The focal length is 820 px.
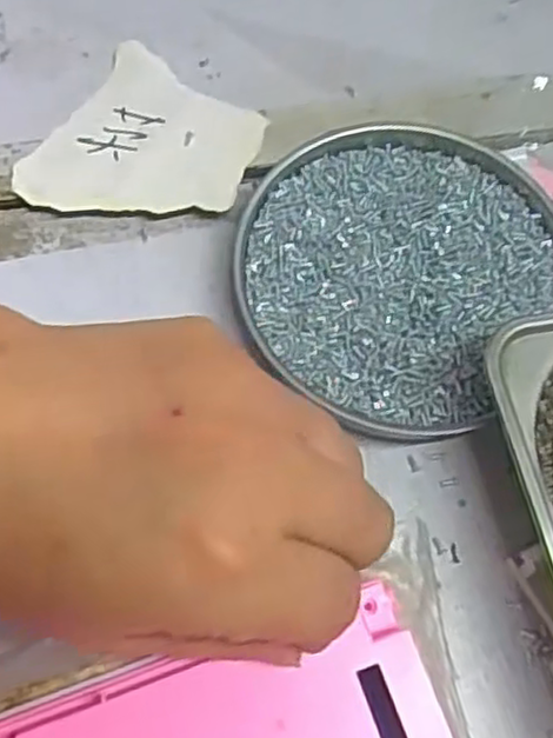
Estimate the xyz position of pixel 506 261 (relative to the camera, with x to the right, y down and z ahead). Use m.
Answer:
(0.096, -0.045, 0.346)

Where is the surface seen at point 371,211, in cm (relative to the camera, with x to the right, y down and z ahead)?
(4.1, -6.9, 35.6)

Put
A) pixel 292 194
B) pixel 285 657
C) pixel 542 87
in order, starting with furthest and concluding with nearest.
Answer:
1. pixel 542 87
2. pixel 292 194
3. pixel 285 657

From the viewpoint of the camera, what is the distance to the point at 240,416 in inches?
7.32

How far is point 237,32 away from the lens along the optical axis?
1.288ft

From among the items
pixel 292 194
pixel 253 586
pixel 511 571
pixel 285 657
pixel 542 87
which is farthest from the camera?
pixel 542 87

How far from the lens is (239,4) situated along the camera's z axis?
398 mm

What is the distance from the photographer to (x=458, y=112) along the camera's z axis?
37.8 centimetres

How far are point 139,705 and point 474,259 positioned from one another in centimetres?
21.6

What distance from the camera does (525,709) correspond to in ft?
0.985

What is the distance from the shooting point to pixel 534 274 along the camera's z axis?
342mm

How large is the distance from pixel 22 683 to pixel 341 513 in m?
0.124

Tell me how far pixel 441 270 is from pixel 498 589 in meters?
0.127

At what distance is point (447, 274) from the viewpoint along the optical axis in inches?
13.68

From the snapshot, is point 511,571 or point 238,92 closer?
point 511,571

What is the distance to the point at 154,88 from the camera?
0.375 meters

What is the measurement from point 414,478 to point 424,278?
0.274 ft

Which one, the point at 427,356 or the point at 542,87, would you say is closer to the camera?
the point at 427,356

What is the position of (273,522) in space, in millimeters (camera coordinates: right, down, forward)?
(-1, 33, 181)

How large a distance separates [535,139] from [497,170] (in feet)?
0.127

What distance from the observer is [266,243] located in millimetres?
339

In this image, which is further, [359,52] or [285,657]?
[359,52]

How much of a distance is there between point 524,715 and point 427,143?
227 mm
